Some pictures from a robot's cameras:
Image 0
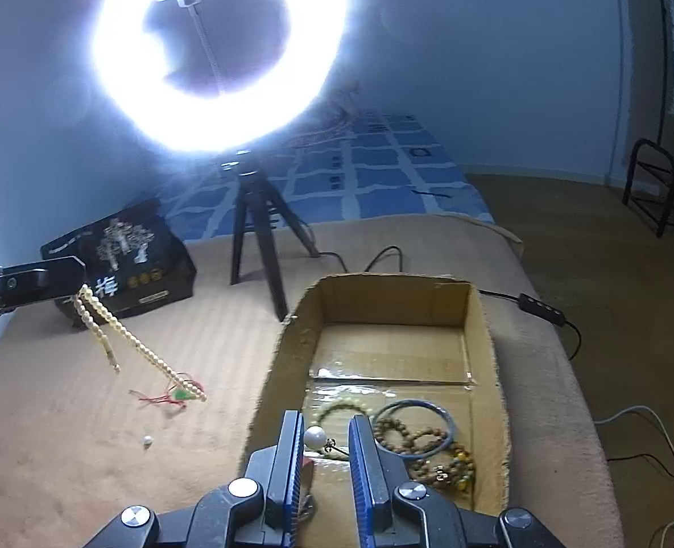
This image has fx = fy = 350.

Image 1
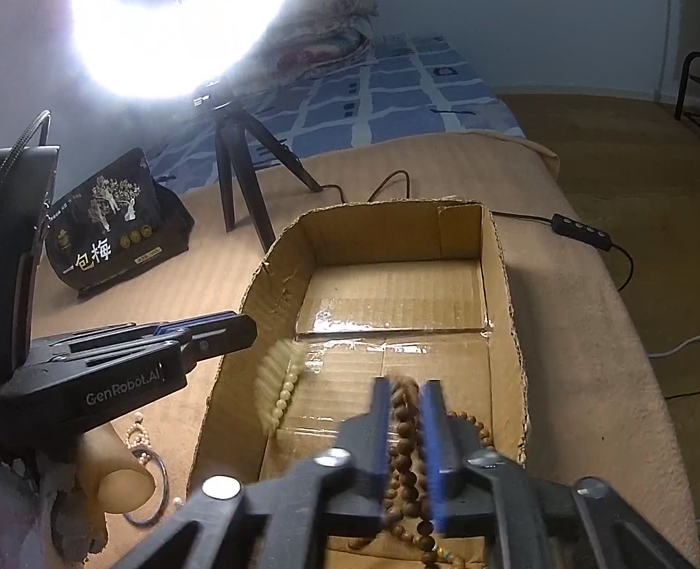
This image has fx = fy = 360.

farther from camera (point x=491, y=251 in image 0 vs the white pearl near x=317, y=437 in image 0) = point x=491, y=251 in image 0
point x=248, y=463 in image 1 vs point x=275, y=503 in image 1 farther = point x=248, y=463 in image 1
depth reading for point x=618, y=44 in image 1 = 1.03 m
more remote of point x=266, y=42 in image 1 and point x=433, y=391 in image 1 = point x=266, y=42 in image 1
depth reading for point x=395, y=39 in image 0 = 1.29 m
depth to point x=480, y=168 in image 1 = 0.41 m
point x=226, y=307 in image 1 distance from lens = 0.36 m
